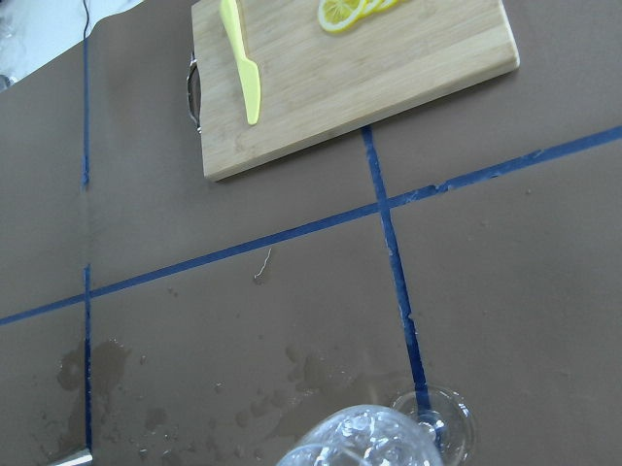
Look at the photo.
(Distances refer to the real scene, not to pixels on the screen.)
The distance from point (447, 197) to point (377, 365) is 15.9cm.
The z-distance from the camera to point (377, 365) is 39.1cm.
Point (486, 360) is at a depth of 35.4cm.
Point (214, 31) lies at roughly 54.0cm from the camera.
Seen from the camera, of point (270, 219) and point (71, 303) the further one is point (71, 303).
The extra depth of point (305, 165) over point (447, 197) is 7.3cm.
Going straight from point (305, 165) to point (214, 31) covers 21.8cm.
Going straight from point (270, 219) to point (71, 303) covers 31.3cm.
